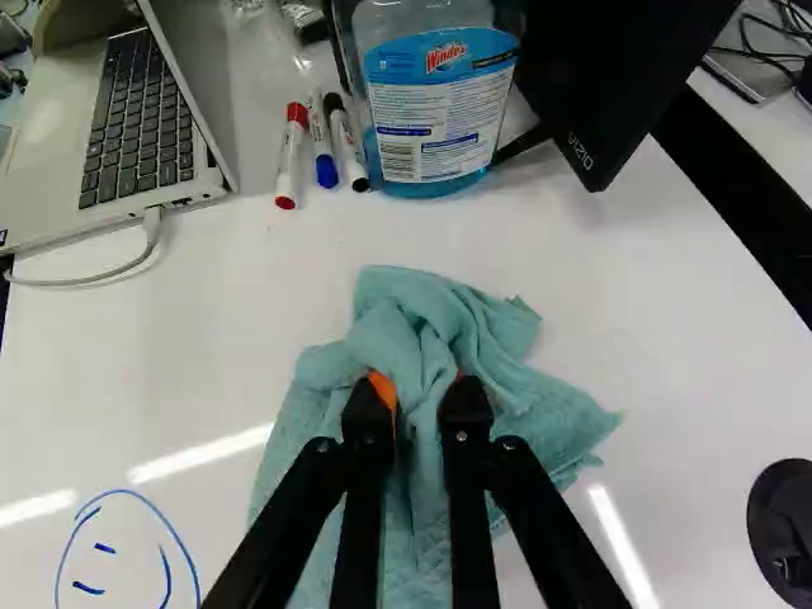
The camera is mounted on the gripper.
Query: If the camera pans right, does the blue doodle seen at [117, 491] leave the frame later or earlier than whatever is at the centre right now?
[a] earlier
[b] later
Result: [a]
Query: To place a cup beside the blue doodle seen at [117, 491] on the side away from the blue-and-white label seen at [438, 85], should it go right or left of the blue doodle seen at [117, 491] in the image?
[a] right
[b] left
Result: [b]
